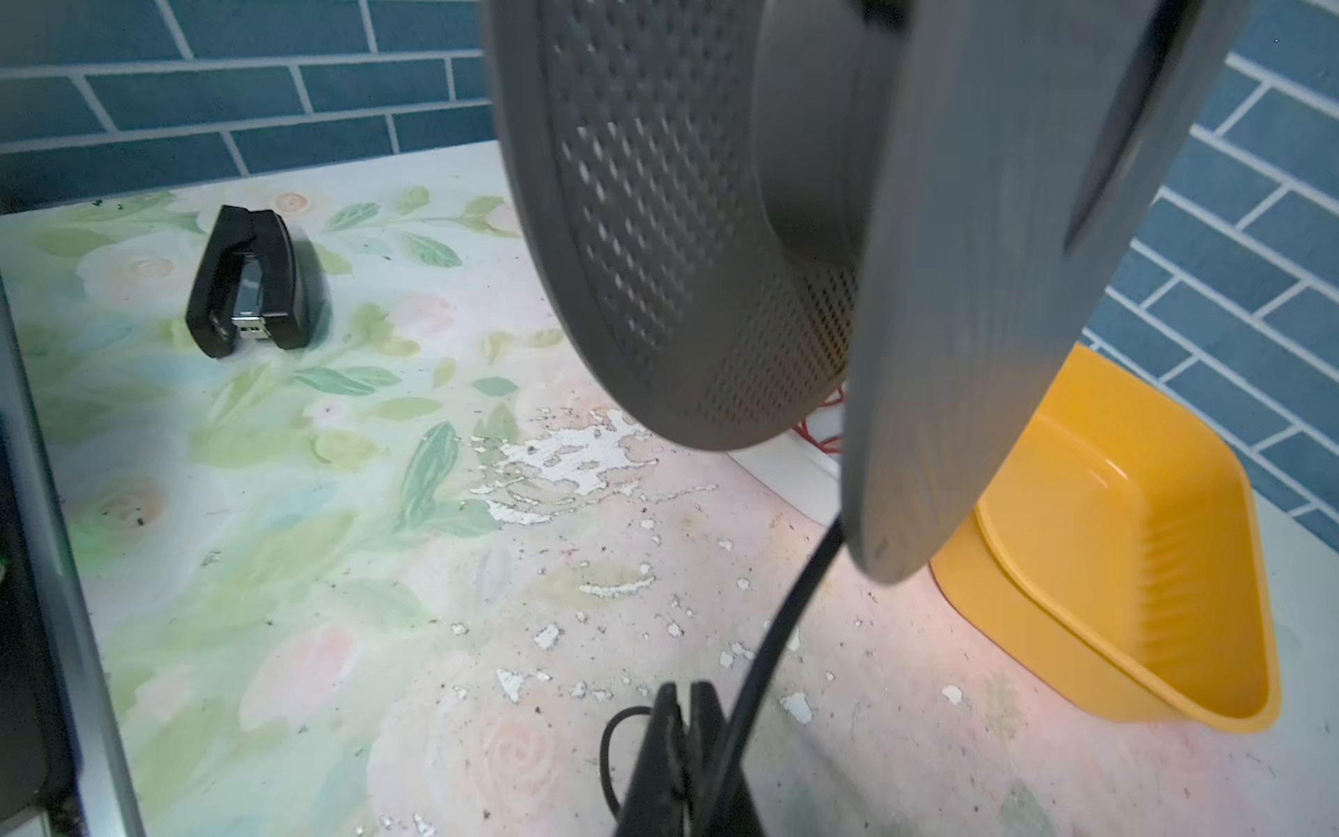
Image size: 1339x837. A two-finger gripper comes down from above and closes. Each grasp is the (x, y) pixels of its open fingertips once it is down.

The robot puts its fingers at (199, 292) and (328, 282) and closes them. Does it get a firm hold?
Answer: Yes

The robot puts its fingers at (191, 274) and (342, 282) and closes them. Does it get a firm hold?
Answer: Yes

